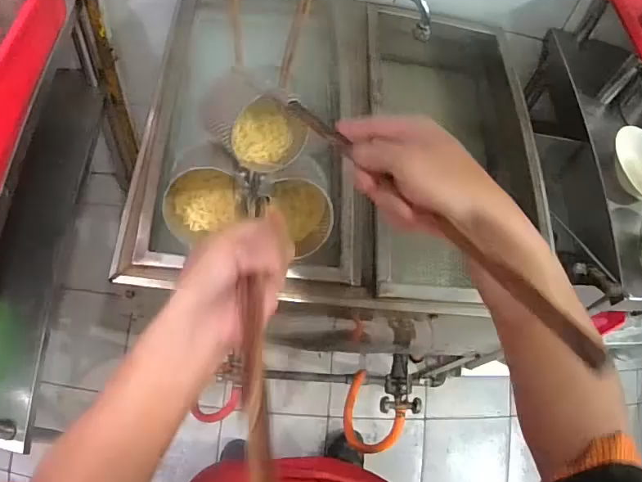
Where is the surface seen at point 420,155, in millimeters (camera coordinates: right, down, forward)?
(68, -56, 331)

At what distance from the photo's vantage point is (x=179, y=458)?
1.279 metres

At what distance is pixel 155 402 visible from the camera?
1.101 feet

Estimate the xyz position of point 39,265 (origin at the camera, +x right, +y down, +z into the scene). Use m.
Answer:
(-0.526, 0.051, 0.844)

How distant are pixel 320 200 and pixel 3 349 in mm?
642

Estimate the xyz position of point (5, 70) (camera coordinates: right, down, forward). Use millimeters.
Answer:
(-419, -233, 557)

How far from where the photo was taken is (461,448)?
1446mm

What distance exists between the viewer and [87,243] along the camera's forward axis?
1.477 m

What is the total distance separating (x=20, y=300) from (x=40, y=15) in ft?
1.717

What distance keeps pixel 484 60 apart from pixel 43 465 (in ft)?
3.335

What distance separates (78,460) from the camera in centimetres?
32.2

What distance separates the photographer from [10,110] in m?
0.598

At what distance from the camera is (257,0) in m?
0.795

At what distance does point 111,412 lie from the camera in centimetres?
33.2

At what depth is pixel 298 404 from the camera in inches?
53.08
